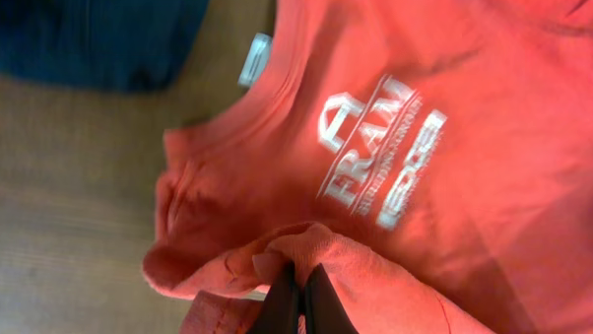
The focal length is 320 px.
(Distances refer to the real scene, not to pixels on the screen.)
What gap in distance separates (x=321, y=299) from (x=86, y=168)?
0.611 ft

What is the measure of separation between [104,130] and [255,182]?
0.098 metres

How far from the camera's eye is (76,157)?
0.196m

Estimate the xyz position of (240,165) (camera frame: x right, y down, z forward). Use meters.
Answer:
(-0.037, -0.001, 0.216)

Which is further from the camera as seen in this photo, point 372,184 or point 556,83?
point 556,83

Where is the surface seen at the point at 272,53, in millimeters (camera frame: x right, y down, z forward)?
(-16, -77, 217)

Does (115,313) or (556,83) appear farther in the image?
(556,83)

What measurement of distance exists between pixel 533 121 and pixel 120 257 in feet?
1.124

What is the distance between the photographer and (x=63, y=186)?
19.4cm

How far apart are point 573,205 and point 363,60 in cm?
24.9

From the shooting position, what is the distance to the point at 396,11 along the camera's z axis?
0.241 meters

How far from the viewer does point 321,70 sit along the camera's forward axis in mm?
226

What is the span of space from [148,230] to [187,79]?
0.100 metres

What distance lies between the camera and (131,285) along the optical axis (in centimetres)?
20.2

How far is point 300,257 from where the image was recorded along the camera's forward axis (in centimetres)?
9.5

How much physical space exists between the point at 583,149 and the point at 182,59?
35.6 cm

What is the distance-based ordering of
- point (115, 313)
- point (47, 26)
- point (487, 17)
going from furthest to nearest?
point (487, 17) → point (115, 313) → point (47, 26)

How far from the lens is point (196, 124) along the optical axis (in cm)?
21.2

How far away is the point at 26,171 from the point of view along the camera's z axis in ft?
0.621

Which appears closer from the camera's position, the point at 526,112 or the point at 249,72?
the point at 249,72

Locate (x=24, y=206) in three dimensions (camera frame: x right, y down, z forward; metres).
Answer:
(-0.158, 0.023, 0.189)

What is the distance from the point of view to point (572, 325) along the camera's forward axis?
0.952ft

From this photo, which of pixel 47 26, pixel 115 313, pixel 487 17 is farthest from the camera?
pixel 487 17
